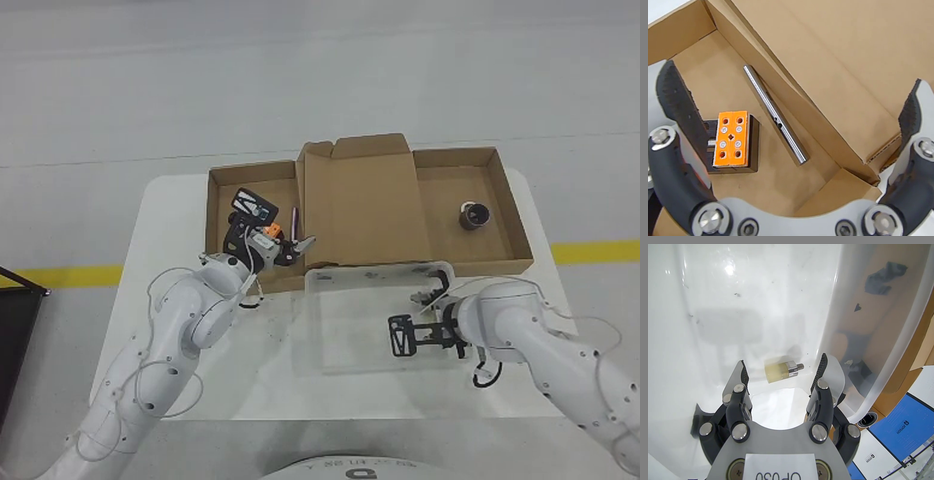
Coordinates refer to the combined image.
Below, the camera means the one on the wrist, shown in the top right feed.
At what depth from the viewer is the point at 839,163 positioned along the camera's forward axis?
26.6cm

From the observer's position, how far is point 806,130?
0.955ft

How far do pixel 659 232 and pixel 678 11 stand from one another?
266mm

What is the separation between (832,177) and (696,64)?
245 millimetres

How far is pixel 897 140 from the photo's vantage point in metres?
0.21

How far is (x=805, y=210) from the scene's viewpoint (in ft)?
0.81

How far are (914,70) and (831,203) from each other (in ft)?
0.53

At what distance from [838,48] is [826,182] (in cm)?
15.2

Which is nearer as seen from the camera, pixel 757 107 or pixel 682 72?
pixel 757 107

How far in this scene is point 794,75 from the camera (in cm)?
23.8

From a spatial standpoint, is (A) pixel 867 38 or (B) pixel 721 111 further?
(B) pixel 721 111

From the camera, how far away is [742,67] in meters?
0.33

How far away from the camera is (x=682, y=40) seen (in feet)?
1.09

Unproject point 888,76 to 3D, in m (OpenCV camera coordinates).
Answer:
(0.107, -0.044, 0.247)

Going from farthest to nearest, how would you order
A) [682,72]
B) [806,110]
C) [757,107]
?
[682,72] > [757,107] > [806,110]

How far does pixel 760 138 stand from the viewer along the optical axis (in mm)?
296

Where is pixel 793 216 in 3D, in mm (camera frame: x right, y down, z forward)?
(3, 100, 262)

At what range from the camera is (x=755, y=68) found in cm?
31.4

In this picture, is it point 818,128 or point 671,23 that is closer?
point 818,128

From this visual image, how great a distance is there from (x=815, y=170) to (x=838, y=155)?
3.8cm

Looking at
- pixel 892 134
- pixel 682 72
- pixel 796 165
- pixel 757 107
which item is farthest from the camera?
pixel 682 72

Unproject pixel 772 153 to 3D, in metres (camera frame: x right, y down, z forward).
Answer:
(-0.022, 0.042, 0.289)

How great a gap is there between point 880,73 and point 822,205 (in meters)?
0.15
